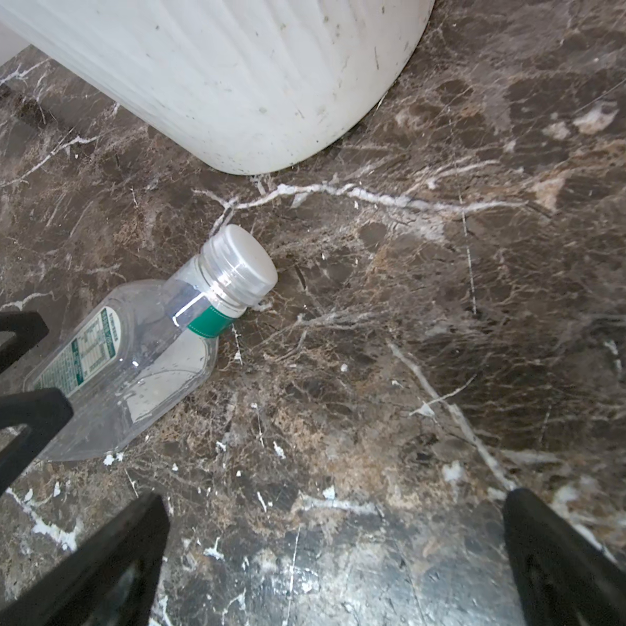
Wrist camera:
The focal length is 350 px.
Would lifting the label at (86,355) straight up in the picture leave it on the right side of the image? -> No.
If a scanner read the photo column by column starting from the right, which would it reach first: the white cap at (243,270) or the label at (86,355)? -> The white cap.
